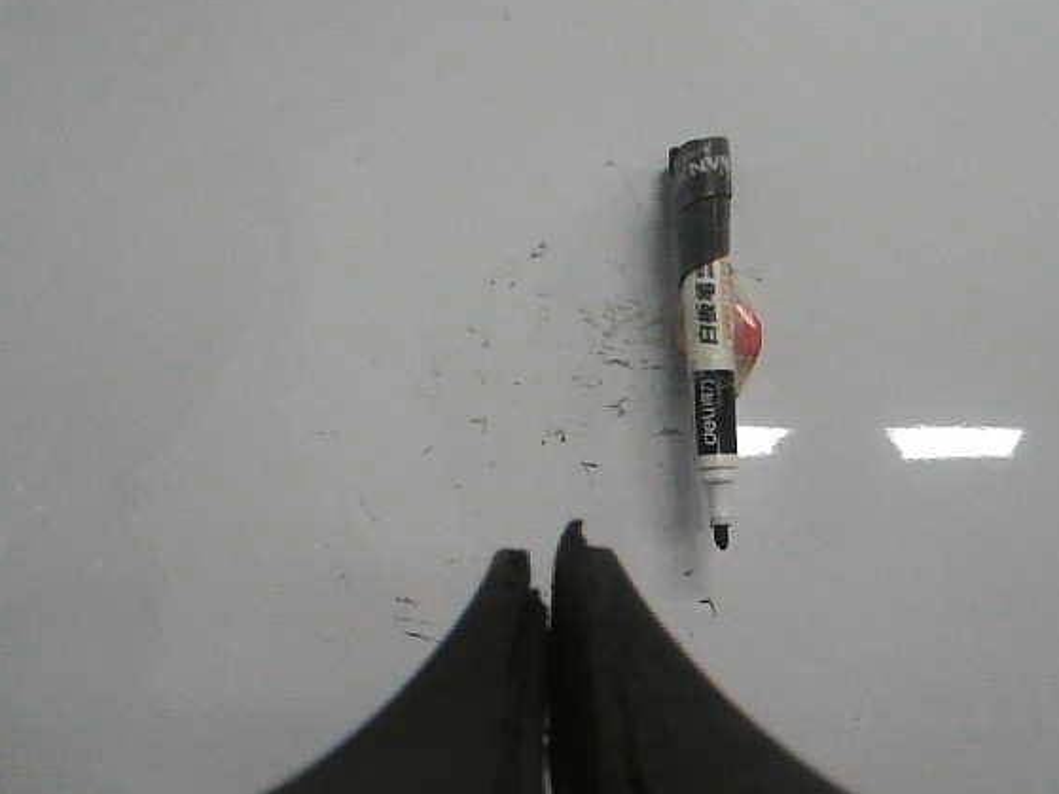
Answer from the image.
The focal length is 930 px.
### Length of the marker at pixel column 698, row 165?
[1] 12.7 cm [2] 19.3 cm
[1]

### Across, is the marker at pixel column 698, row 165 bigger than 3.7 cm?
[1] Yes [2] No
[2]

